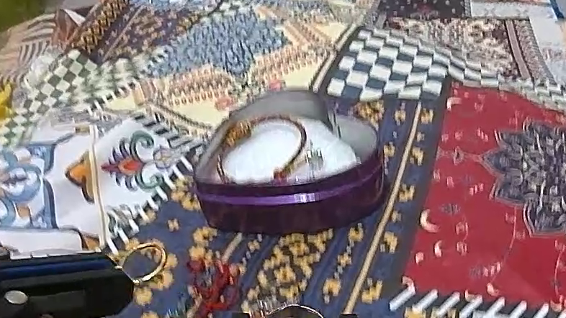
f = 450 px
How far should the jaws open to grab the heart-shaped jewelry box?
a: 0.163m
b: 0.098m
b
